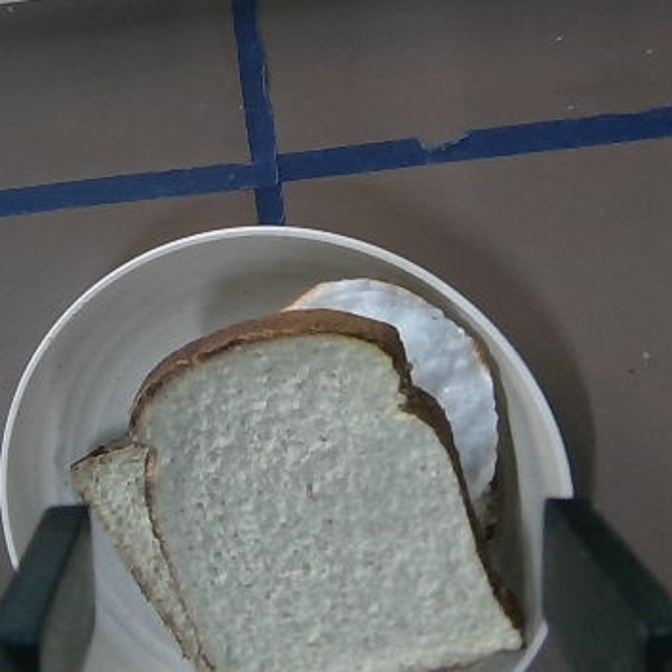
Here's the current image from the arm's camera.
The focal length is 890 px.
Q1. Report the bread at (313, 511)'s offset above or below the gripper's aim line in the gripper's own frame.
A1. 44 mm down

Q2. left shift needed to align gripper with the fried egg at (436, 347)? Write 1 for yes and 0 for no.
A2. 0

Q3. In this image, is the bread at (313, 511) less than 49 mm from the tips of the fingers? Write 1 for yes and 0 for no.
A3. 0

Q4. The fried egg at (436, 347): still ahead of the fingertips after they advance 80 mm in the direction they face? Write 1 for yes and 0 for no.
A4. 1

